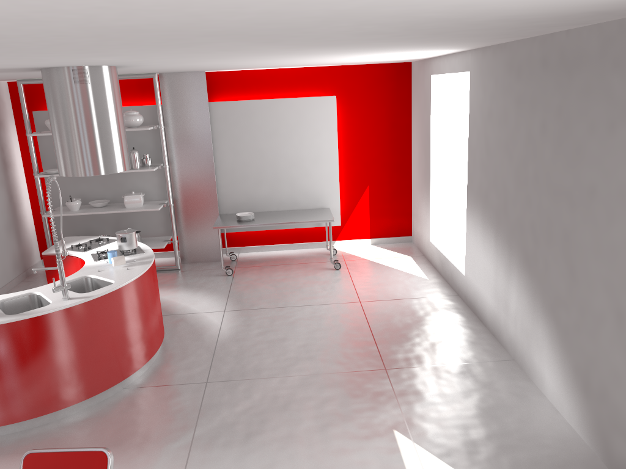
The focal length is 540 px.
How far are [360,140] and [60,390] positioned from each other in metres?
5.17

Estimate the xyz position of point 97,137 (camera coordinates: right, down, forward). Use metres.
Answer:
(-1.92, -0.86, 4.84)

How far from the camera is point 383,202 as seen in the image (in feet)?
26.3

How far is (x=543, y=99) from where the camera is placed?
12.5 ft

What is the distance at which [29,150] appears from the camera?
691 cm

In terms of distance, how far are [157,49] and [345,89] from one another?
14.8ft

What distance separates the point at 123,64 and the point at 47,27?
2801 millimetres

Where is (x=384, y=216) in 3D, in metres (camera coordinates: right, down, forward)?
(1.07, -0.27, 8.07)

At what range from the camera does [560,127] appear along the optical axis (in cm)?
360

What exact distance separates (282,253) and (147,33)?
5.57m

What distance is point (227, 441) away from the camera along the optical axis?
12.2 feet

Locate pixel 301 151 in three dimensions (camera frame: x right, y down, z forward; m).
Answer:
(-0.16, -1.15, 7.45)

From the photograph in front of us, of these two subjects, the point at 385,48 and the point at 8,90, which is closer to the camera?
the point at 385,48

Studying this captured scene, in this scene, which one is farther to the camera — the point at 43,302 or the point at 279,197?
the point at 279,197

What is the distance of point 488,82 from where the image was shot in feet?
15.8

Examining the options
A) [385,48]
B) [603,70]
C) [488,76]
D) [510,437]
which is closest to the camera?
[603,70]

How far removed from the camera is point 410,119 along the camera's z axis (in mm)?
7716

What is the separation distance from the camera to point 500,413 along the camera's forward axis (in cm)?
389

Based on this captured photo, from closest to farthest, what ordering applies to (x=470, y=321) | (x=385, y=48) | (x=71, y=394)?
(x=71, y=394) → (x=385, y=48) → (x=470, y=321)

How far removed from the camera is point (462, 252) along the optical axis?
259 inches

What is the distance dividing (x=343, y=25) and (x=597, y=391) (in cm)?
267

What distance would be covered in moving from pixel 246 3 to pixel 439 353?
377cm
